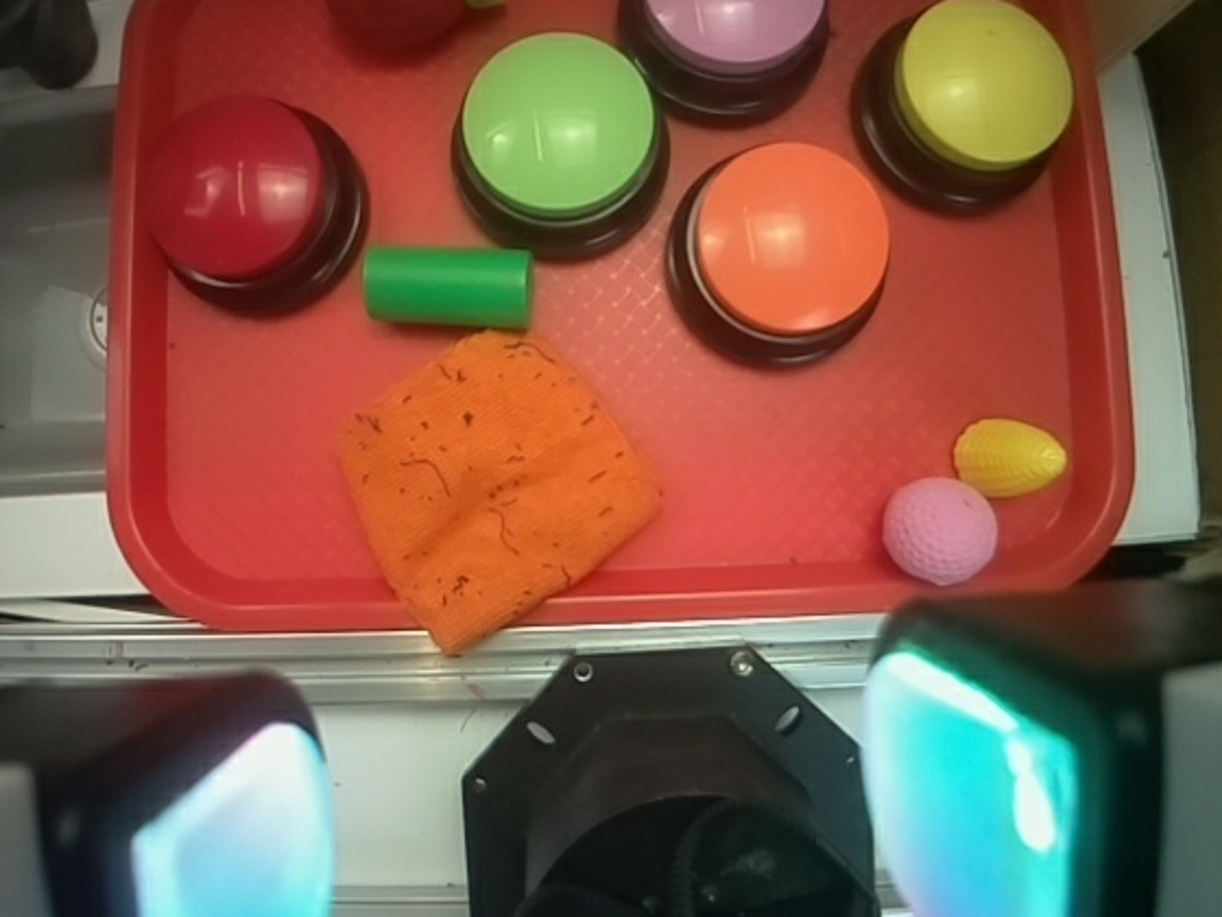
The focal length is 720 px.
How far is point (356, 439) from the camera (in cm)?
26.5
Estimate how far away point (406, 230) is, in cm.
29.0
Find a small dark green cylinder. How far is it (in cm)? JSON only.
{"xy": [450, 287], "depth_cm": 26.2}
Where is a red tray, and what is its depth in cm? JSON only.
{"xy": [815, 470], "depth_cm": 29.2}
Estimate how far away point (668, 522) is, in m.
0.290
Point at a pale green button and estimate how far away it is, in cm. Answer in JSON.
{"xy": [561, 132], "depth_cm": 26.0}
